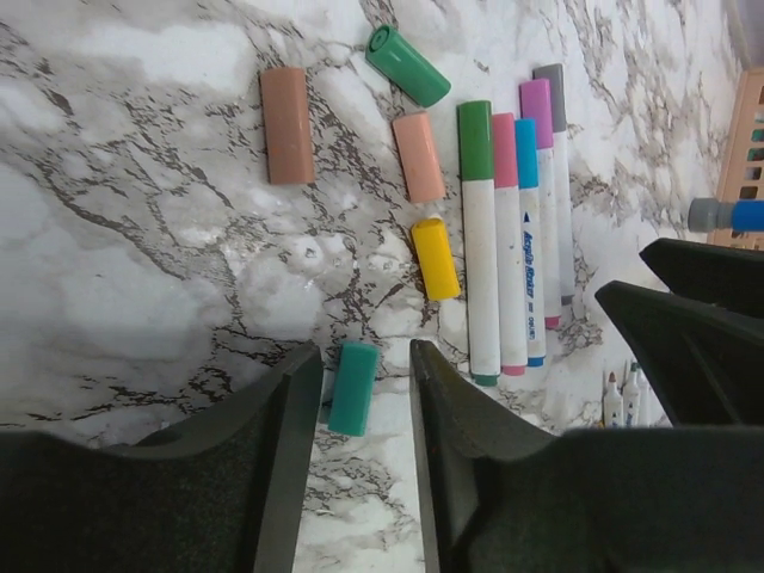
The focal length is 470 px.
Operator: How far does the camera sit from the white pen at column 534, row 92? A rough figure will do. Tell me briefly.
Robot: Looks like 209 millimetres.
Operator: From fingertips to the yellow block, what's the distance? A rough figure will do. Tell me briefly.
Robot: It's 51 millimetres.
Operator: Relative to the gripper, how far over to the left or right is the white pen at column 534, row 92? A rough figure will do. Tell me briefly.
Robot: Approximately 75 millimetres right.
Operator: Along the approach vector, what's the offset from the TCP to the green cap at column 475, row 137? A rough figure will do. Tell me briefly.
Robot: Approximately 82 millimetres.
